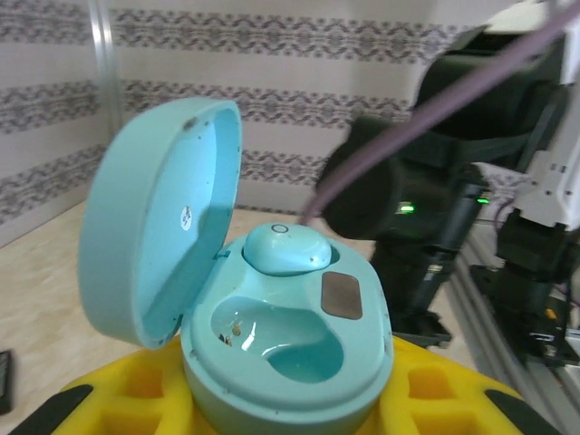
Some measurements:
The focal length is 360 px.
Could you estimate how far pixel 242,256 is from the camera? Tell me briefly. 3.4 inches, roughly.
Is pixel 430,145 less than 16 inches out from the lens? (Y/N) Y
So how far away from us is pixel 344,21 in this picture? Tell me briefly. Somewhere near 26.0 inches.
Pixel 227,16 vs pixel 280,265: how much deeper into the scene is the first? Tell me briefly. By about 23.9 inches.
